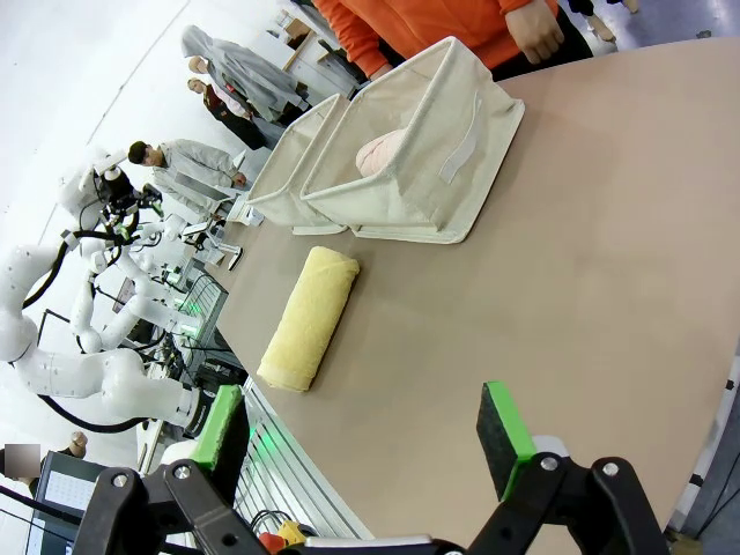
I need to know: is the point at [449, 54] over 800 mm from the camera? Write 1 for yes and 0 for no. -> 0
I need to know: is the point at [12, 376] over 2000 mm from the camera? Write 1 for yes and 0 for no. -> 1
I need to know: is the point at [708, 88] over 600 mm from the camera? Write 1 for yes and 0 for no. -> 0
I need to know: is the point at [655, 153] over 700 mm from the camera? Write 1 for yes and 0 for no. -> 0
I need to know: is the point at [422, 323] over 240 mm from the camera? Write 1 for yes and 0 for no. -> 1
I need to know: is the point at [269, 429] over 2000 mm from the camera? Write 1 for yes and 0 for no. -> 0
